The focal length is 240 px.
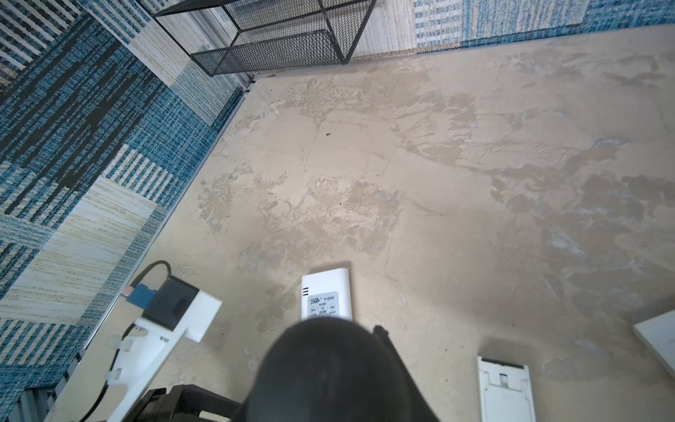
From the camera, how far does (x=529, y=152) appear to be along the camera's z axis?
0.239m

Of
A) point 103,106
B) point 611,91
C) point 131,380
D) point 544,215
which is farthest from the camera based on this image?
point 103,106

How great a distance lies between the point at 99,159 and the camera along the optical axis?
437 millimetres

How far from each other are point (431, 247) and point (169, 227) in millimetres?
457

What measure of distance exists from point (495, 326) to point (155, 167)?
0.628 m

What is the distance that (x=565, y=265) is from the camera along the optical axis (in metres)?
0.190

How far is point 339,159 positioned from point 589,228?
0.262 metres

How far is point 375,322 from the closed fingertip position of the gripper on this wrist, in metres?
0.152

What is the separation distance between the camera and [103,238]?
463mm

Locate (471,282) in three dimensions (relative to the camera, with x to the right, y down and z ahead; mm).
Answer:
(122, 62, 212)

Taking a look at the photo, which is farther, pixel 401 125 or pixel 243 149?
pixel 243 149

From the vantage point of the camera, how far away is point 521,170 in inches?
9.25

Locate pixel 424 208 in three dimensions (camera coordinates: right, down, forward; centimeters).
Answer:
(9.9, 0.0, 25.9)

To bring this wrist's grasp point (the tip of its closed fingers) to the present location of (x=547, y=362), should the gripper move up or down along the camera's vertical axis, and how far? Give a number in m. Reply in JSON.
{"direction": "down", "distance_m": 0.054}

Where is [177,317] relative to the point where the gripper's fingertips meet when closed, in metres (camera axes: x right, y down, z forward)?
(-0.115, 0.026, 0.081)

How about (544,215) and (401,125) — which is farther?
(401,125)

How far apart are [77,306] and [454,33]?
793 mm

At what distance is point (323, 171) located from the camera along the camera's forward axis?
1.130 ft

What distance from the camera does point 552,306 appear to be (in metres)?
0.183

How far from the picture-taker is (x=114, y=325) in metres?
0.392

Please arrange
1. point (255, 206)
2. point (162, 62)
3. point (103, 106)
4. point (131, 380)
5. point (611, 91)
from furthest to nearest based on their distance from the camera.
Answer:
point (162, 62) > point (103, 106) > point (255, 206) > point (611, 91) > point (131, 380)

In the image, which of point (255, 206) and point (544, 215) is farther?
point (255, 206)

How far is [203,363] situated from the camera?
0.289 meters

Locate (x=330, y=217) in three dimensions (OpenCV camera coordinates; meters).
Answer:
(-0.005, 0.012, 0.305)

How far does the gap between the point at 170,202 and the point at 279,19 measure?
432mm

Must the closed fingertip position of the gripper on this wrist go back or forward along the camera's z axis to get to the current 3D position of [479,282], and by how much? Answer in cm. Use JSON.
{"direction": "forward", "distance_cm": 11.4}

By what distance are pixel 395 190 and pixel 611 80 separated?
0.759 ft
